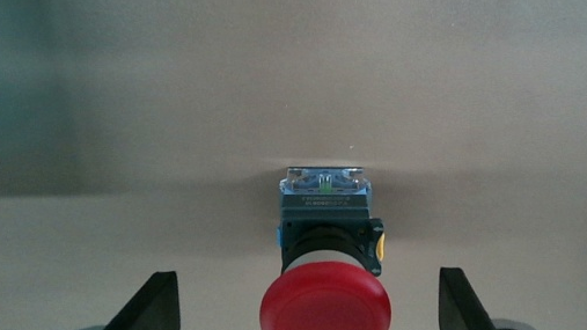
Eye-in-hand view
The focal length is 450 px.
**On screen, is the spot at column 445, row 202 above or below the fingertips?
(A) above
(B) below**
A

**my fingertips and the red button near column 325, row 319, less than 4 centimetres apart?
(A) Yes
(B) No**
A

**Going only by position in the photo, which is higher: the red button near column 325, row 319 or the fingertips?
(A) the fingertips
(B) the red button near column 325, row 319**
A

